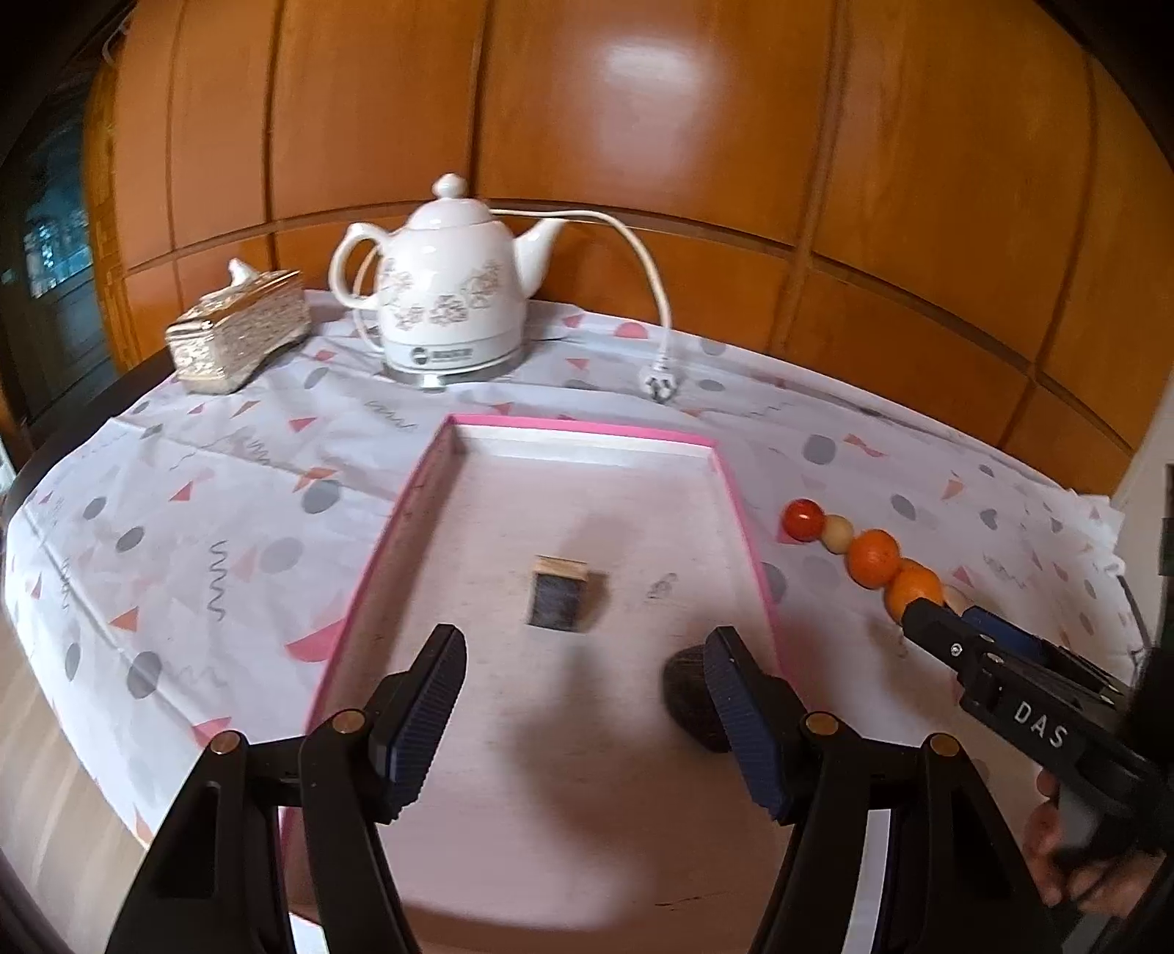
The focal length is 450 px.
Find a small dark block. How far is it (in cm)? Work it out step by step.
Location: (560, 595)
Edge pixels: (532, 590), (584, 598)
Apparent size = √((584 - 532)² + (598 - 590)²) = 53 px
Actual size ≈ 2.3 cm
Depth = focal length · actual size / apparent size = 450 · 2.3 / 53 = 19.5 cm
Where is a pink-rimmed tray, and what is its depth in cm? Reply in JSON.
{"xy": [579, 428], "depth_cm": 30.4}
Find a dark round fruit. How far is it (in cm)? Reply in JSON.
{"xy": [690, 705], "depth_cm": 16.3}
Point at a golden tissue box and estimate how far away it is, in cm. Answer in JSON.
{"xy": [238, 331], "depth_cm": 36.5}
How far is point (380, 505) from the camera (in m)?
0.267
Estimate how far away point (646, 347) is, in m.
0.462
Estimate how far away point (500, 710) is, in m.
0.177
